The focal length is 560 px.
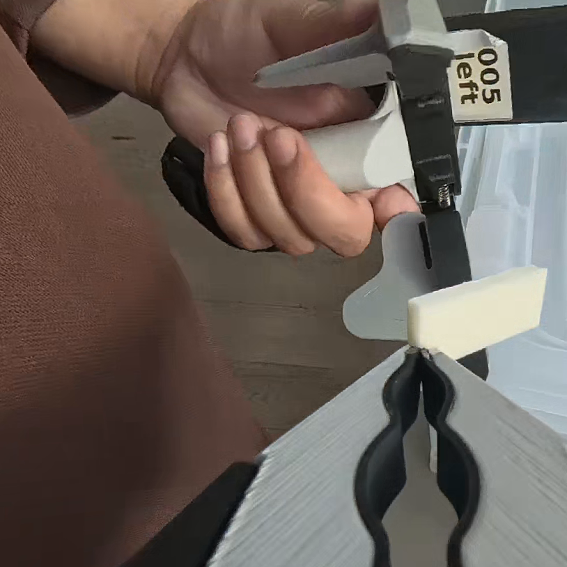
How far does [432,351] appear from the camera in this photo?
5.03 inches

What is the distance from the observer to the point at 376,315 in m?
0.25

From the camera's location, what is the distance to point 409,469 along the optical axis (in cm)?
44.5

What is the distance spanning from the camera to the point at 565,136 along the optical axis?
0.43 meters

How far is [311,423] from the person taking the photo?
0.341 feet

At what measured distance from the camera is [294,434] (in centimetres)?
10.2

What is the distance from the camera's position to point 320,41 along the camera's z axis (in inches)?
9.57
